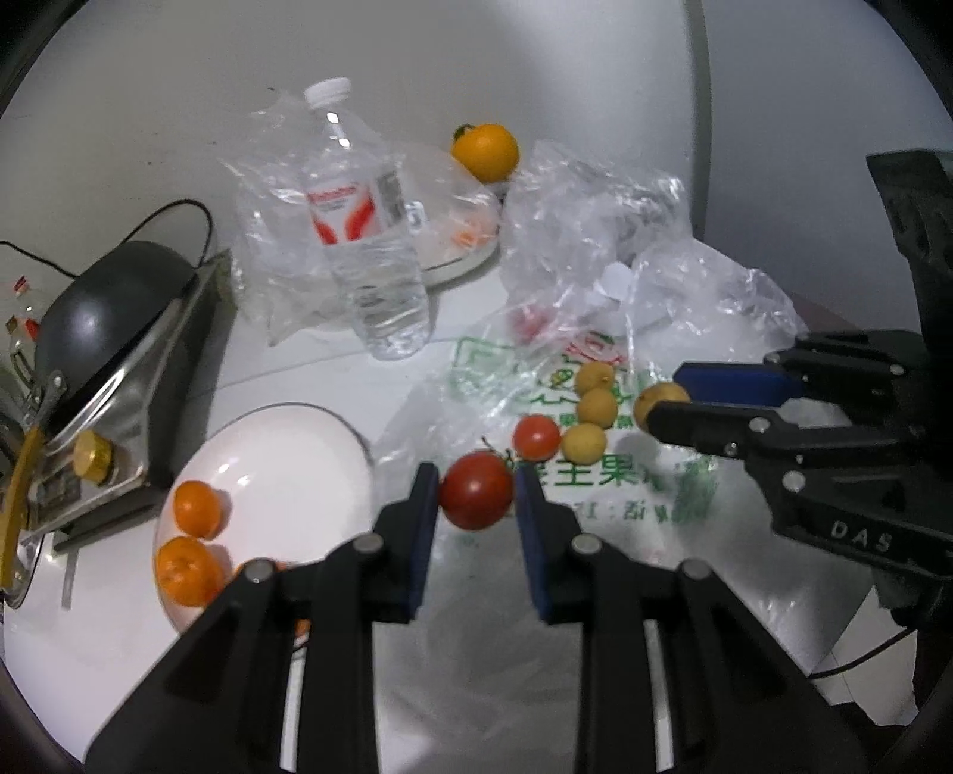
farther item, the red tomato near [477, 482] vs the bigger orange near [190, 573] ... The bigger orange.
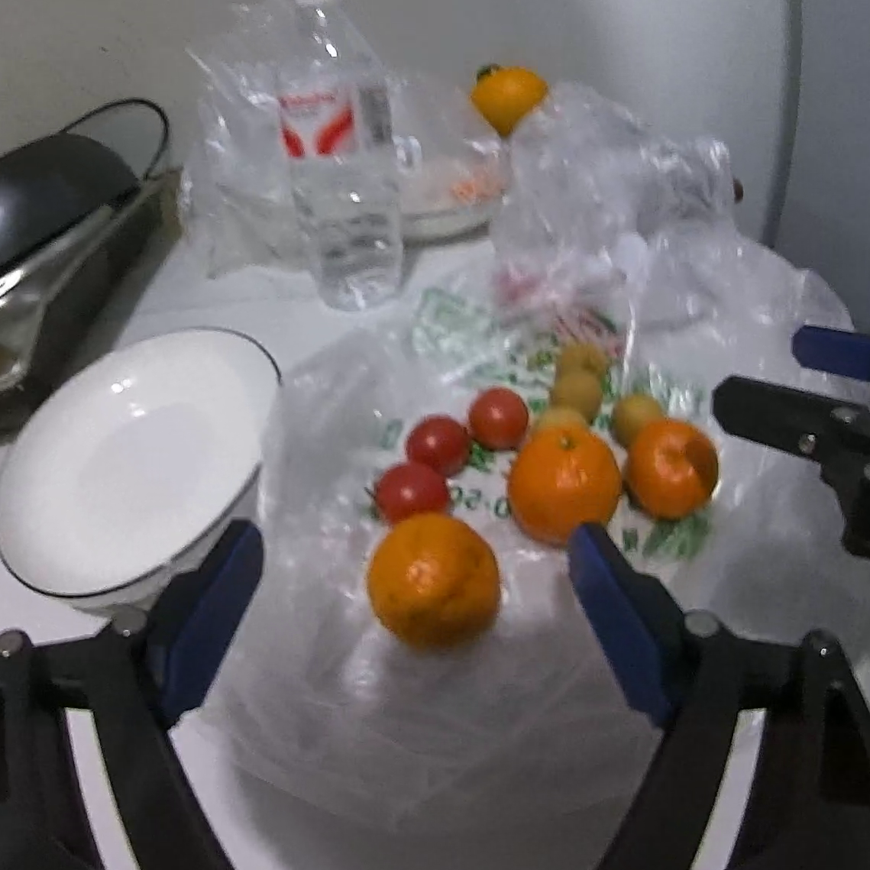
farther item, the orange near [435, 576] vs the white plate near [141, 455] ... The white plate.
